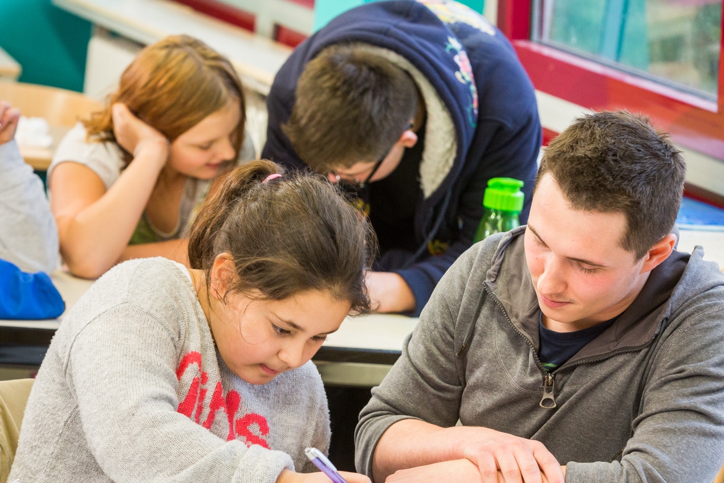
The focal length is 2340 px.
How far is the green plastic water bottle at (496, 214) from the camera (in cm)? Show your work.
Endpoints: (496, 177), (481, 240)
True span ~ 8.4 cm
Span in pixels = sqrt((496 - 481)**2 + (240 - 177)**2) = 65 px
Depth = focal length * true span / span in pixels = 2340 * 8.4 / 65 = 302.4 cm
